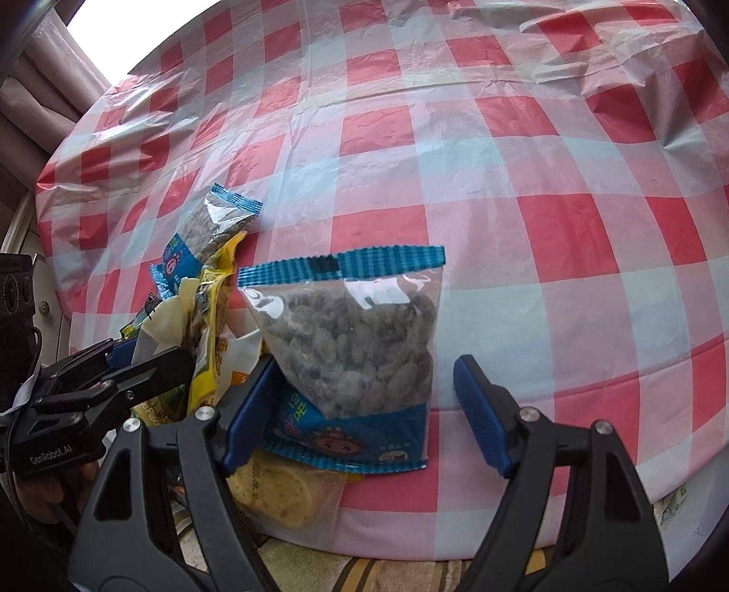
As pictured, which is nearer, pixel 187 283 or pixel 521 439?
pixel 521 439

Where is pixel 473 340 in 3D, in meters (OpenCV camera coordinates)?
(0.049, 0.027, 0.124)

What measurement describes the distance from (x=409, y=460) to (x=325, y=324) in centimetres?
7.0

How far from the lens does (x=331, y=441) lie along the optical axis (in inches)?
3.72

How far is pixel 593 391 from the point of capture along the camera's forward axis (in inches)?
3.80

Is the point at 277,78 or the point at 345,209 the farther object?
the point at 277,78

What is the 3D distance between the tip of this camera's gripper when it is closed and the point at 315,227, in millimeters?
90

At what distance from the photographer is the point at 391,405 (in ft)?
0.299

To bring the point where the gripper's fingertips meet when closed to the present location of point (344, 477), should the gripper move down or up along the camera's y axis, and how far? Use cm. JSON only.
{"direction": "down", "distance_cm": 5.1}

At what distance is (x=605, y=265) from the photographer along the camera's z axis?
4.52 inches

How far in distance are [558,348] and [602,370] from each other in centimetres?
3.0

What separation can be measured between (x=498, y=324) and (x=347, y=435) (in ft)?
0.277

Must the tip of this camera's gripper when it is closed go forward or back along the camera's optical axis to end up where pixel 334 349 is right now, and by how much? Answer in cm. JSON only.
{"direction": "back", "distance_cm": 3.6}

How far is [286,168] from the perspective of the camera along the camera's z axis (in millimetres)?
202

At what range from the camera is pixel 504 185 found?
148 millimetres

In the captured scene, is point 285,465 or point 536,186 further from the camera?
point 536,186

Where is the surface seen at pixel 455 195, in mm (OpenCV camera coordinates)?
(51, -52, 154)

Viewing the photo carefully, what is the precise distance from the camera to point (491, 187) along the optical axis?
0.150 m

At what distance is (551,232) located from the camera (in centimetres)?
13.1

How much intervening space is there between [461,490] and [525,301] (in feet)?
0.316

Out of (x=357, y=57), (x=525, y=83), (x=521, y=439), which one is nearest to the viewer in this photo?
(x=521, y=439)

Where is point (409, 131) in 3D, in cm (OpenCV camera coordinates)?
(3.0, -11.2, 18.3)

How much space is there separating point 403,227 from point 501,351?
0.085 metres

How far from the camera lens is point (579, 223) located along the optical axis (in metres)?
0.127

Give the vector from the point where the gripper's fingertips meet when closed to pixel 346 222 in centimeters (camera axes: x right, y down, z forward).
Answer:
(-1.5, -7.3, 3.7)

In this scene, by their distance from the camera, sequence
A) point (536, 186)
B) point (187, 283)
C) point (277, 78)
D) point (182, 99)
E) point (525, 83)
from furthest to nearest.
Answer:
1. point (182, 99)
2. point (277, 78)
3. point (525, 83)
4. point (536, 186)
5. point (187, 283)

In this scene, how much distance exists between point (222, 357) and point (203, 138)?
1.019 ft
